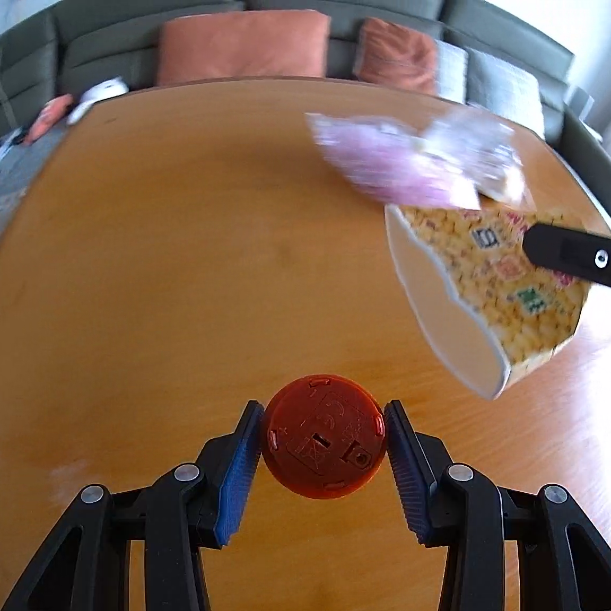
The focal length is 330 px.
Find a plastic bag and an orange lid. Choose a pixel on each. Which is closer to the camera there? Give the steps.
Plastic bag: at (463, 154), depth ≈ 20.6 cm
Orange lid: at (322, 425), depth ≈ 9.7 cm
Depths: 9.7 < 20.6
Closer to the camera: orange lid
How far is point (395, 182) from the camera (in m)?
0.238
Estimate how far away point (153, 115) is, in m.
0.285
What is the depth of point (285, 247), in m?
0.219
